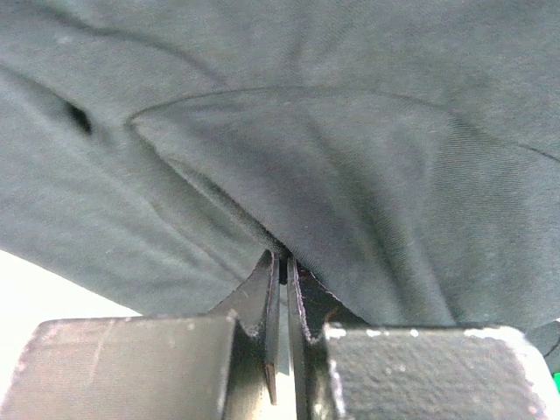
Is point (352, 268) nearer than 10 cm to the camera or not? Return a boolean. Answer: false
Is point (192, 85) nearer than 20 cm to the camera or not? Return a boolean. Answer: true
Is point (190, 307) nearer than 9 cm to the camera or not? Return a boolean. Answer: false
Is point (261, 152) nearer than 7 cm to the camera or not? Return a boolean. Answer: false
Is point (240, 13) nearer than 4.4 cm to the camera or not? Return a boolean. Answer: false
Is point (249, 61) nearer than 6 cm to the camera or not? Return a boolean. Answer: false
